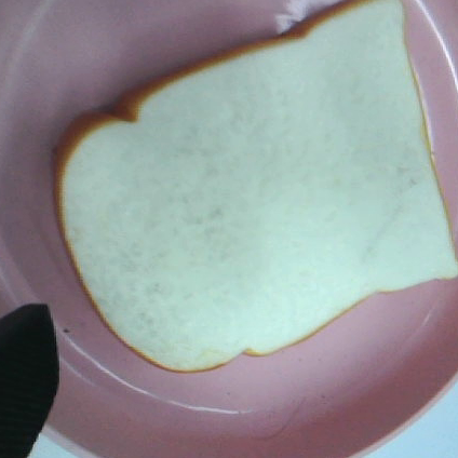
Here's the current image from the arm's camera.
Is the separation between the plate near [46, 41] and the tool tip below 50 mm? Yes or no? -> no
